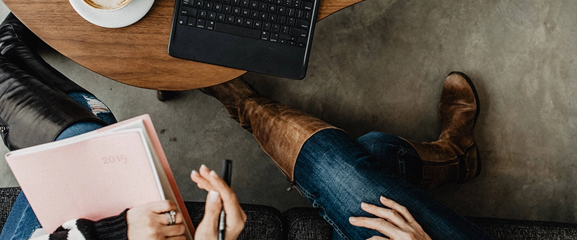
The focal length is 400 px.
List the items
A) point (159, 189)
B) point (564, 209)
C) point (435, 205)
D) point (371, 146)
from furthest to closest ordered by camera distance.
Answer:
1. point (564, 209)
2. point (371, 146)
3. point (435, 205)
4. point (159, 189)

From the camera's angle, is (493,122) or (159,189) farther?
(493,122)

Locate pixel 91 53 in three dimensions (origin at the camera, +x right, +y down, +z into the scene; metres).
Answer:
(-0.45, -0.15, 0.93)

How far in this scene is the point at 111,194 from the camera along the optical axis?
0.89 metres

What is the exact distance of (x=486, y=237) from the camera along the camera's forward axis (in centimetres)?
101

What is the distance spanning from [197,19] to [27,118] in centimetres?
56

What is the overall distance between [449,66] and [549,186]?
2.16ft

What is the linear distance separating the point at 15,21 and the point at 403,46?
4.78 feet

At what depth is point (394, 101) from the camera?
1643 mm

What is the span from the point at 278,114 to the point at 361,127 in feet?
1.60

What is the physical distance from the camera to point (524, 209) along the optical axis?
1610mm

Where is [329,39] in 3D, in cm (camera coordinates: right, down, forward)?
(17, -34, 165)

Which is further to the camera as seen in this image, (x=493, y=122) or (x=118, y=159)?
(x=493, y=122)

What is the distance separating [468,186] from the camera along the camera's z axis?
1620 mm

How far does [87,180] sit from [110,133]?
13 centimetres

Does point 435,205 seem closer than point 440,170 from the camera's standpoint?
Yes

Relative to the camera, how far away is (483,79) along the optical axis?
1654mm

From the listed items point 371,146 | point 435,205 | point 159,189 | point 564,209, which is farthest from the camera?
point 564,209

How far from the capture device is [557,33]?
5.44 feet

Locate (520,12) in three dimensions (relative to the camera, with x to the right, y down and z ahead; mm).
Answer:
(999, -465, 1668)

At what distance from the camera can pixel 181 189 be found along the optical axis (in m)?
1.60

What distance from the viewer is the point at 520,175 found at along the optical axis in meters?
1.62

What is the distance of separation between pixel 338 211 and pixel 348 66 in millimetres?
760
